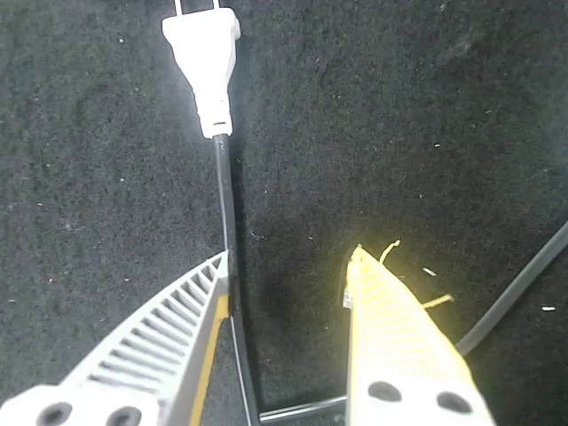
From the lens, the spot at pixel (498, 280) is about 13.2 cm away.
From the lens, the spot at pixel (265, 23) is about 14.2 cm away.
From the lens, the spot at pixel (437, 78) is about 13.9 cm away.
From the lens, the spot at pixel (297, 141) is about 14.0 cm away.
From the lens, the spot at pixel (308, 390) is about 13.5 cm away.
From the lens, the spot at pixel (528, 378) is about 12.8 cm away.
